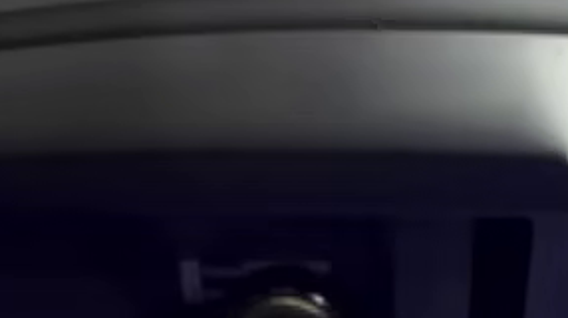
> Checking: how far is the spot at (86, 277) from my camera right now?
Measured from the camera, the spot at (86, 277) is 18.6 centimeters away.
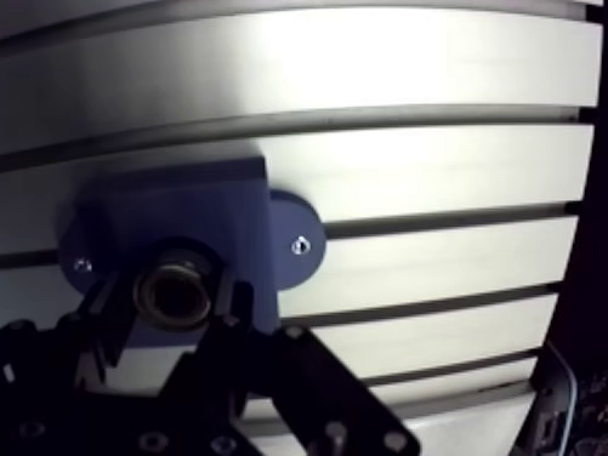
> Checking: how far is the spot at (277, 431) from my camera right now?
Measured from the camera, the spot at (277, 431) is 25.8 centimeters away.
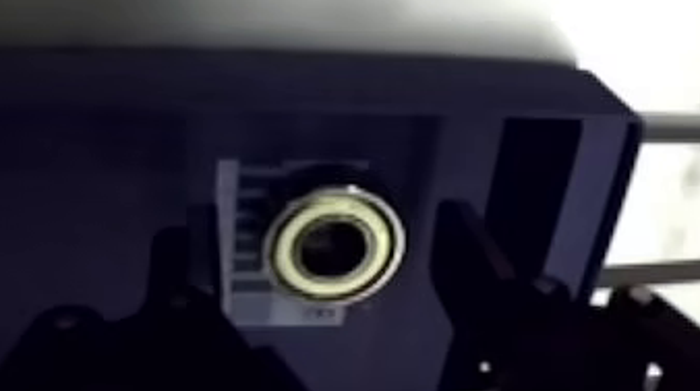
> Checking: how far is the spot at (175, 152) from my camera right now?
Measured from the camera, the spot at (175, 152) is 17.9 centimeters away.
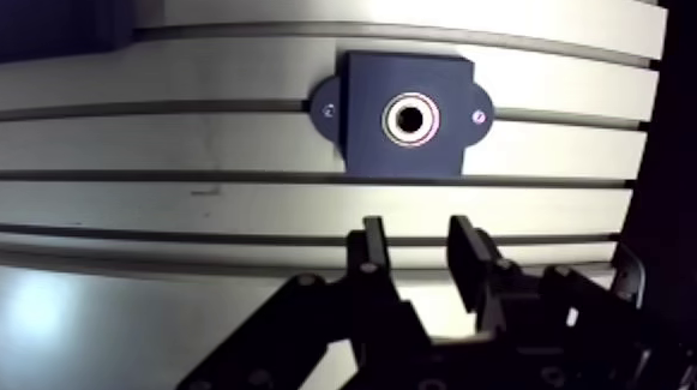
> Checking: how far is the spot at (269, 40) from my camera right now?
Measured from the camera, the spot at (269, 40) is 27.0 centimeters away.
